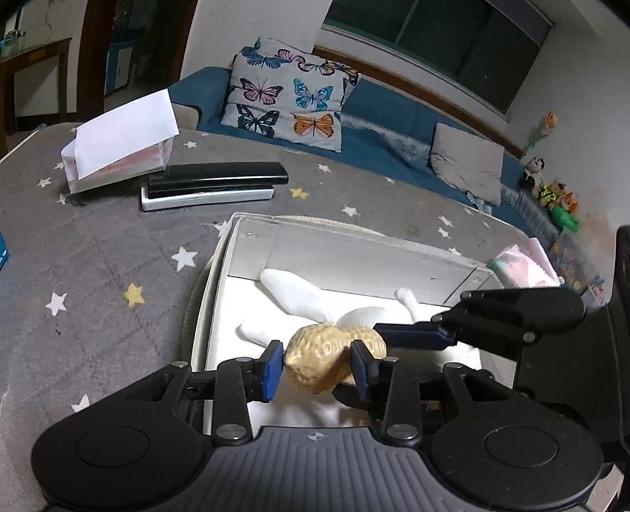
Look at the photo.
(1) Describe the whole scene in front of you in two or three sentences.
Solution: A black gripper with blue-tipped fingers is over an open white container holding several smooth white objects, on a table covered with a grey patterned cloth. A holder with white paper and a long black and white object are also on the table. Behind it are a blue sofa with cushions, some colourful toys and a dark window.
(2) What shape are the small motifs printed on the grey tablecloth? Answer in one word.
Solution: Star
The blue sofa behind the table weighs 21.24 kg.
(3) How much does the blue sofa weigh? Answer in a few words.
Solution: 21.24 kg
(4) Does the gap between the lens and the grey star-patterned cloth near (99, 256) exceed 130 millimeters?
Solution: Yes
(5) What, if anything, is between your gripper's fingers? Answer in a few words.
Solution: A bumpy gold object
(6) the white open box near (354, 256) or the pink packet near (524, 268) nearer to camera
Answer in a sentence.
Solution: The white open box is closest.
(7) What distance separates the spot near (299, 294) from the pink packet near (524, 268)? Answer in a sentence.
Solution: I'd say 356 millimeters.
